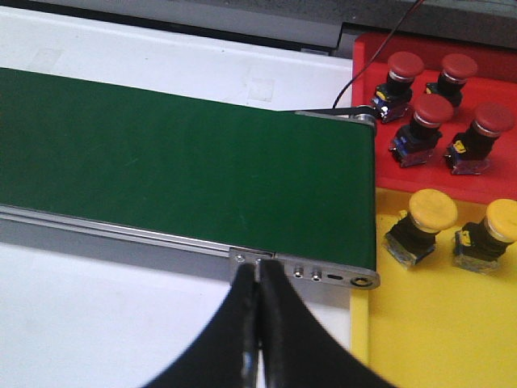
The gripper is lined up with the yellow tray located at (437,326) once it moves 150 mm right and 157 mm down.
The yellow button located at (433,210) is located 240 mm from the end effector's fingertips.
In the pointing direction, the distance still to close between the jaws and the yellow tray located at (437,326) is 171 mm.
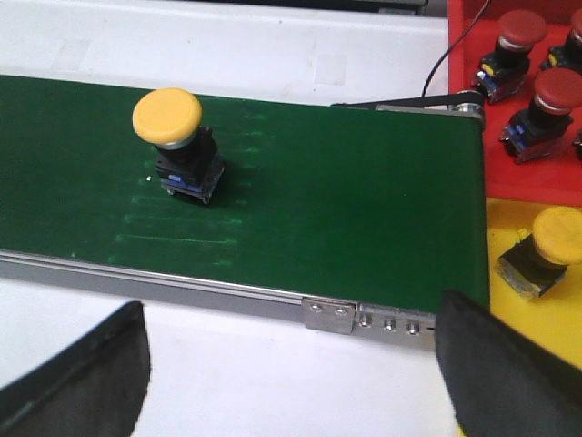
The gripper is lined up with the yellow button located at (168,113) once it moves 67 mm left and 34 mm up.
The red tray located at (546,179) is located 332 mm from the end effector's fingertips.
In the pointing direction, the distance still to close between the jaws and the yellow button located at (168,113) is 151 mm.
